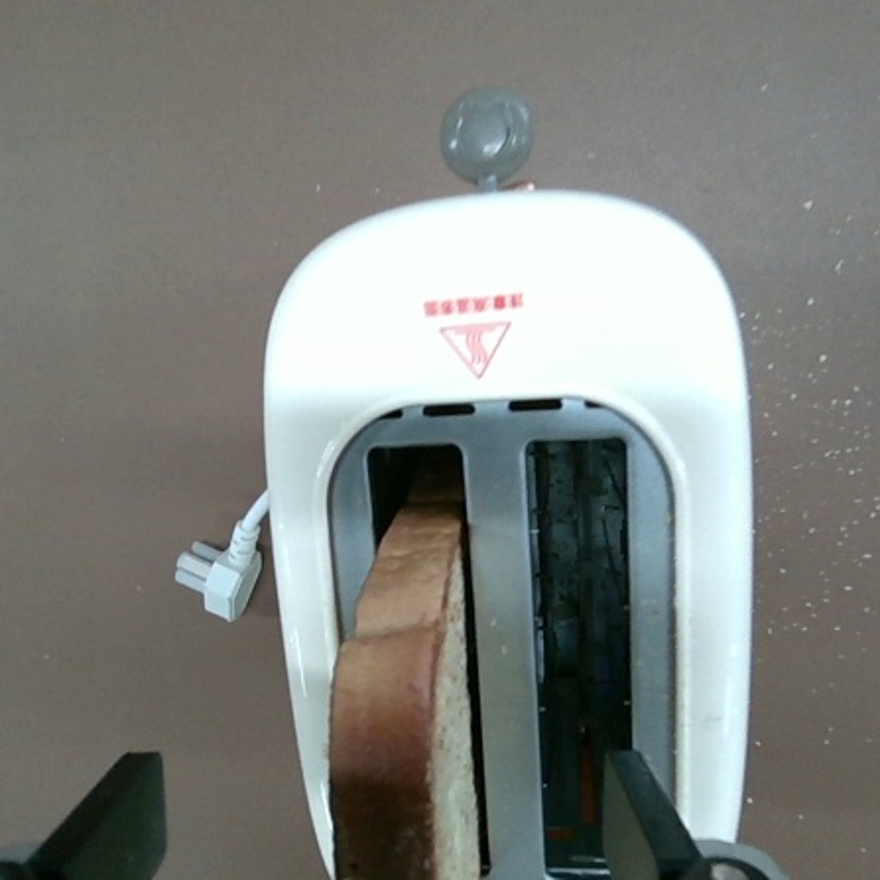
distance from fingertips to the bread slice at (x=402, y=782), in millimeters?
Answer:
29
